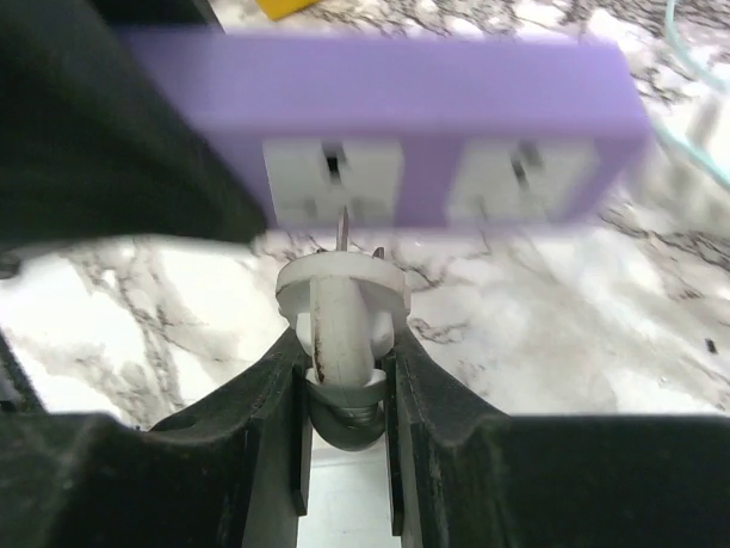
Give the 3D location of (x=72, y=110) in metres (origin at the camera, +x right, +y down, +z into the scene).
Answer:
(-0.054, -0.030, 0.085)

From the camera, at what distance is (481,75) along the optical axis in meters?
0.113

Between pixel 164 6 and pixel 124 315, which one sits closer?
pixel 164 6

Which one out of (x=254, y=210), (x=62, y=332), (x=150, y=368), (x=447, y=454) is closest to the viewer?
(x=447, y=454)

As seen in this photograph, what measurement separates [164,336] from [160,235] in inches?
6.72

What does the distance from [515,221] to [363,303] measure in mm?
69

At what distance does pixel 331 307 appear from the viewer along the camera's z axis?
101mm

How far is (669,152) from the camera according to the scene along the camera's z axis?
7.91 inches

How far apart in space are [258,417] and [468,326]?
155mm

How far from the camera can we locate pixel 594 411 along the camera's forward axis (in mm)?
192

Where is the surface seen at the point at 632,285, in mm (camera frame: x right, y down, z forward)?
(114, 5, 196)

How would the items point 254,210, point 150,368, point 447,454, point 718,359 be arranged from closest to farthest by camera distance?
point 447,454 < point 254,210 < point 718,359 < point 150,368

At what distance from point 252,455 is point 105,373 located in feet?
0.870

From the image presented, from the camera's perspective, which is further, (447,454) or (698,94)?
(698,94)

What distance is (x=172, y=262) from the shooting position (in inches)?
11.25

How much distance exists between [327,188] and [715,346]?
16.8cm

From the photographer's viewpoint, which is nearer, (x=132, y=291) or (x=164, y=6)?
(x=164, y=6)

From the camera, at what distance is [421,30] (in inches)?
10.09

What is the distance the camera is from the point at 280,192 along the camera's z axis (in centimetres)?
12.5

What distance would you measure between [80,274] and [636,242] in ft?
1.071

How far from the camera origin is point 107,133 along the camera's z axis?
0.092 metres

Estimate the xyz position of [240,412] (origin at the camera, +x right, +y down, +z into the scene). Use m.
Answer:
(-0.021, 0.024, 0.080)

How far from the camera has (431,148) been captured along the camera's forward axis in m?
0.116
